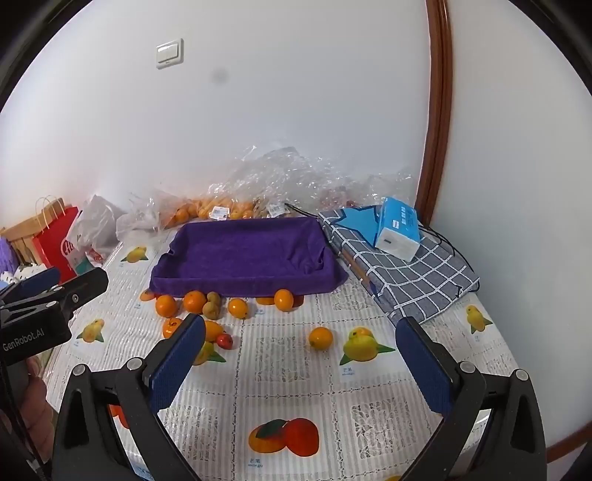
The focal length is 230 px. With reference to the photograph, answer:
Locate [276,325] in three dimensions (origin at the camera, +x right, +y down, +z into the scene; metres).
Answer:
(-0.039, 0.115, 0.342)

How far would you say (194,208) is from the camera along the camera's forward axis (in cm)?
61.3

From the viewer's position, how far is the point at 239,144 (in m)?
0.591

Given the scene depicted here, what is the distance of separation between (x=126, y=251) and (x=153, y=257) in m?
0.114

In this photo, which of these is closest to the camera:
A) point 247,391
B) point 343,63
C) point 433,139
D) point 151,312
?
point 247,391

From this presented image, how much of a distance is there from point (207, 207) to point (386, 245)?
486 millimetres

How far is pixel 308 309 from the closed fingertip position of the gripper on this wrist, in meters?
0.248

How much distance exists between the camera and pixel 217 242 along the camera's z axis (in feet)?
1.684

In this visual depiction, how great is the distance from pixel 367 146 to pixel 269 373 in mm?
640

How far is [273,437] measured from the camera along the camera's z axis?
202 mm

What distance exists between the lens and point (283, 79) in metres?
0.494

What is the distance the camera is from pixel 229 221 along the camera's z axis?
53.1 cm

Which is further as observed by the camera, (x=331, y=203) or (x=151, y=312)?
(x=331, y=203)

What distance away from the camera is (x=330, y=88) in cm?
51.3

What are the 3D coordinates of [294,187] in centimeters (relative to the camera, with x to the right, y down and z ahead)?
(-1.9, -18.0, 62.2)

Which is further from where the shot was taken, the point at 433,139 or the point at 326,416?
the point at 433,139

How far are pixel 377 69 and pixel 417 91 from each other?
0.146m

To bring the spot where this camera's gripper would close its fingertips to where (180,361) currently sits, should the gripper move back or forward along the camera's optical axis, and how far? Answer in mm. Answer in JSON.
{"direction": "back", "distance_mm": 51}

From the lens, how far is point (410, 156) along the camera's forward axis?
0.631m

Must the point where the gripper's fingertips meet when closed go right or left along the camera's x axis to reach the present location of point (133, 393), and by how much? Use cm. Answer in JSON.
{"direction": "left", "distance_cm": 5.5}

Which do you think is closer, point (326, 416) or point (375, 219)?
point (326, 416)

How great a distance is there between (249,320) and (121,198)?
0.715 metres

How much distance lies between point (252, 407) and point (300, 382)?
2.84 inches

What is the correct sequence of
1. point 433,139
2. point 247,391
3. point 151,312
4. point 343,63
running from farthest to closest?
point 433,139 → point 343,63 → point 151,312 → point 247,391

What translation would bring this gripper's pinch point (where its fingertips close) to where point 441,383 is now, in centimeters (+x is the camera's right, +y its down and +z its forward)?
(5.0, 1.1, -6.8)

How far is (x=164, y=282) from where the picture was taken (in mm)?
359

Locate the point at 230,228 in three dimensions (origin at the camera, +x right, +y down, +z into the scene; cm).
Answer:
(-17.1, -5.8, 53.2)
